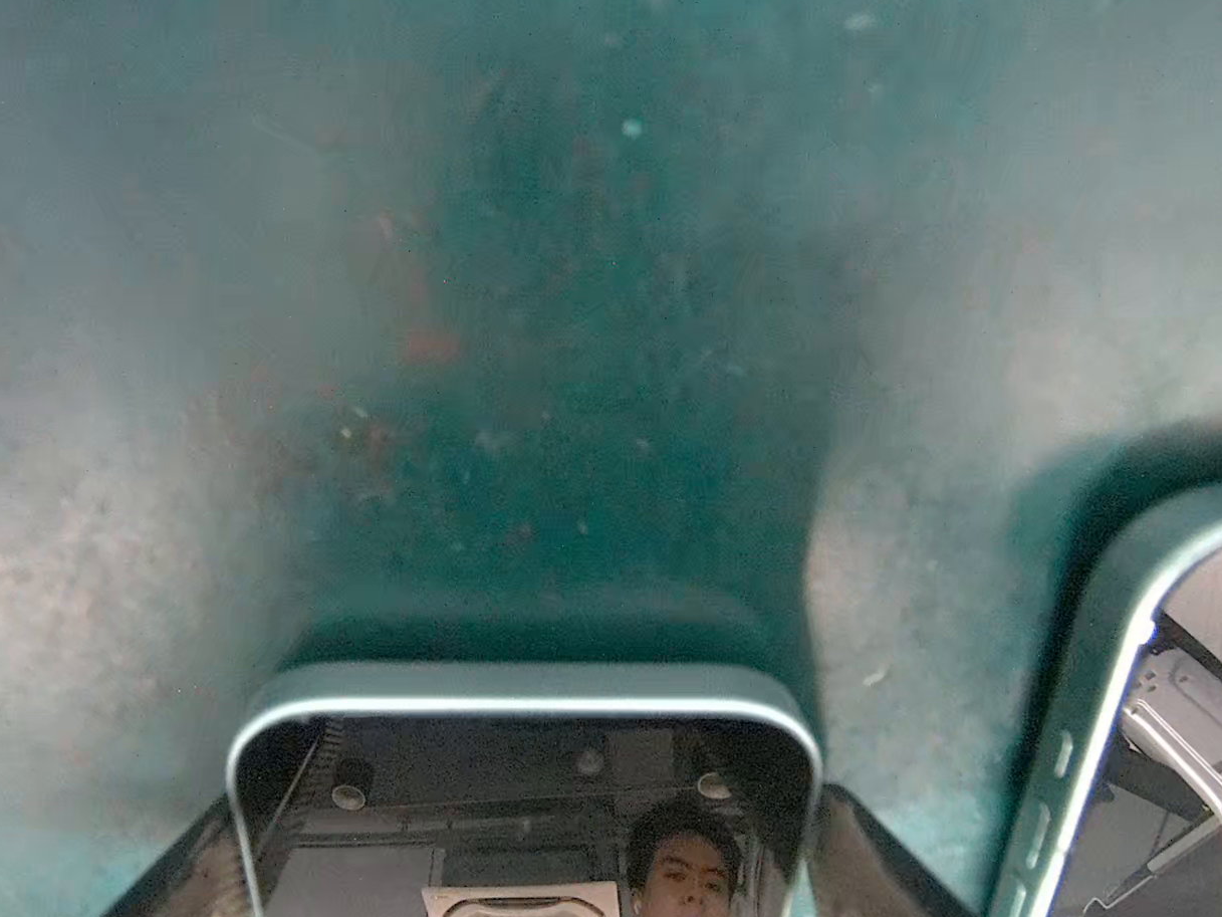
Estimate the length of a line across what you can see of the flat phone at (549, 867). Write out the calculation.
Physical size ≈ 7.3 cm
Edge pixels: (244, 867), (796, 867)
Apparent size = 796 − 244 = 552 px
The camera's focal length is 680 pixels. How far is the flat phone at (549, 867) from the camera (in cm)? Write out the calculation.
Depth = focal length × physical size ÷ apparent size = 680 × 7.3 ÷ 552 = 9.0 cm
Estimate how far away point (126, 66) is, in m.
0.063
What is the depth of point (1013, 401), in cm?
7.6
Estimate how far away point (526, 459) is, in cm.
7.8
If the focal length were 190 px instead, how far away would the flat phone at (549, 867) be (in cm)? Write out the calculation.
Depth = focal length × physical size ÷ apparent size = 190 × 7.3 ÷ 552 = 2.5 cm
